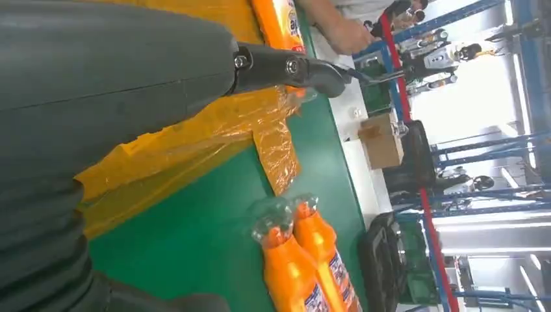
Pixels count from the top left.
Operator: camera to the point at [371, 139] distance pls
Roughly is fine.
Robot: about 43 inches
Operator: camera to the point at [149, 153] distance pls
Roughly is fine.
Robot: about 11 inches
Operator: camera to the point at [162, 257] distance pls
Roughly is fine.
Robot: about 11 inches
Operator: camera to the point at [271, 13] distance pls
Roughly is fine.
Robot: about 19 inches
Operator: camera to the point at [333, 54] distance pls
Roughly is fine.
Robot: about 39 inches
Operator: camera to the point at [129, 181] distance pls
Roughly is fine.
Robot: about 10 inches
